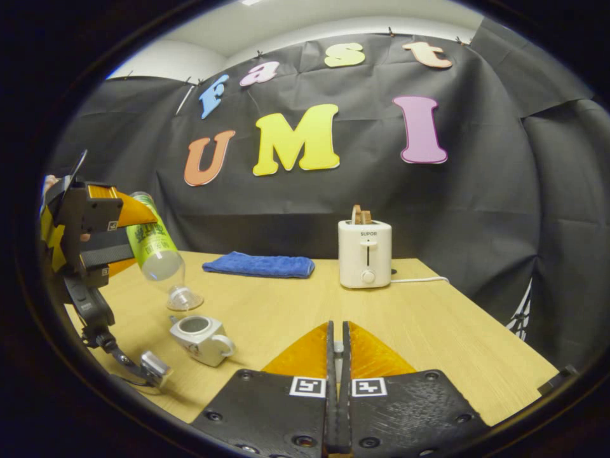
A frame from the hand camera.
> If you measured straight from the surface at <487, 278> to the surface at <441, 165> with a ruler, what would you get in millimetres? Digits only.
471
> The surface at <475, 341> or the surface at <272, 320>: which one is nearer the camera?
surface at <475, 341>
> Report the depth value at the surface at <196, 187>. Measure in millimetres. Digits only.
865
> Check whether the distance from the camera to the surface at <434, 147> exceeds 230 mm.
yes
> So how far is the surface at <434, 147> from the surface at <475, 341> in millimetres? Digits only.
615
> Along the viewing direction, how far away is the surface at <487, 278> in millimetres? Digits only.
454
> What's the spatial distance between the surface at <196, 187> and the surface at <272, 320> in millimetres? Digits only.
831
